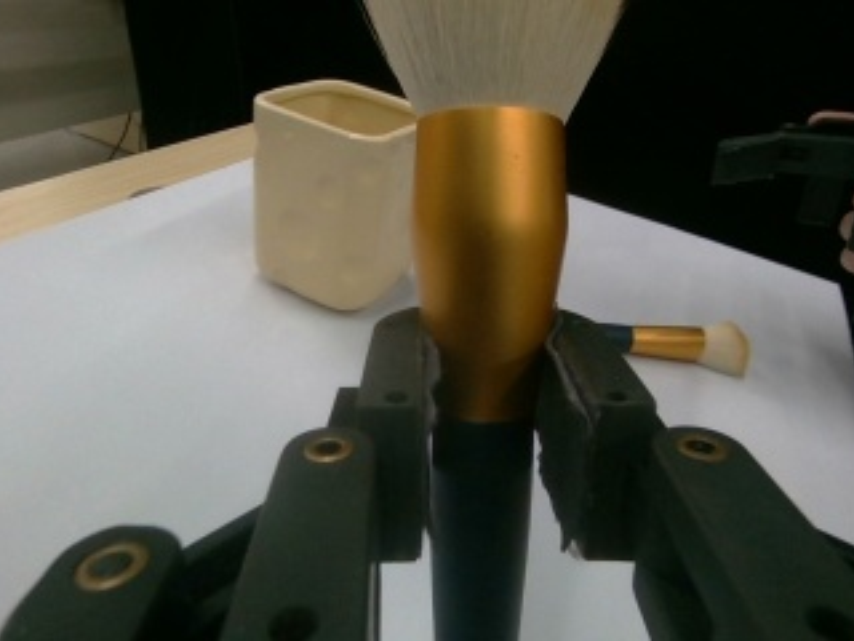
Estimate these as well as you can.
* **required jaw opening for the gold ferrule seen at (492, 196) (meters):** 0.02
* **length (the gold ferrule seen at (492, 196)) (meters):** 0.04
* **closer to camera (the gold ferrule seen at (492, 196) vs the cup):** gold ferrule
